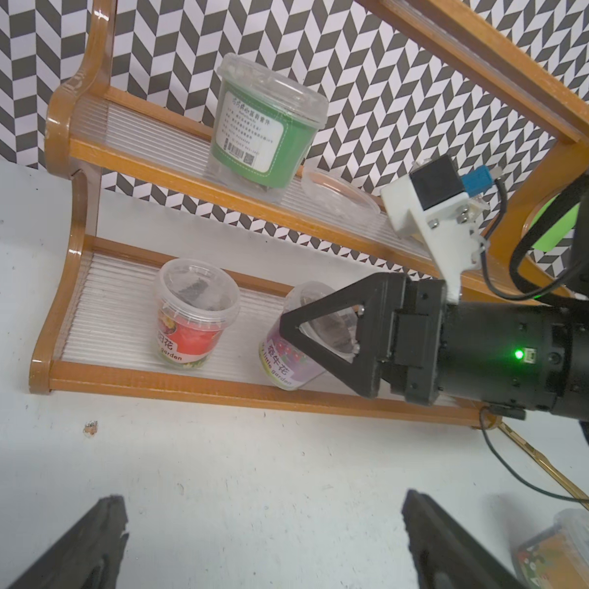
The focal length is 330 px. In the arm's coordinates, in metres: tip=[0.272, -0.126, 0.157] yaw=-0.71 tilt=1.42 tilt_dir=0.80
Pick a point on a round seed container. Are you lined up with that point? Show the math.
Round seed container: pixel (270, 113)
Where the gripper would land if lowered vertically: below the image
Gap right in the image ≈ -0.013 m
Gap up in the image ≈ 0.188 m
Image right, in the arm's axes = (cos(yaw), sin(yaw)) = (cos(-0.71), sin(-0.71)) = (0.758, -0.652)
Image up, in the arm's axes = (-sin(yaw), cos(yaw)) = (0.652, 0.758)
Move = gap right × image right + gap up × image up = -0.013 × (0.758, -0.652) + 0.188 × (0.652, 0.758) = (0.113, 0.151) m
New position = tip + move = (0.272, -0.126) + (0.113, 0.151) = (0.385, 0.025) m
Length of the move = √(0.113² + 0.151²) = 0.189 m
Lined up (within 0.02 m)? 0.189 ≥ 0.02, so no
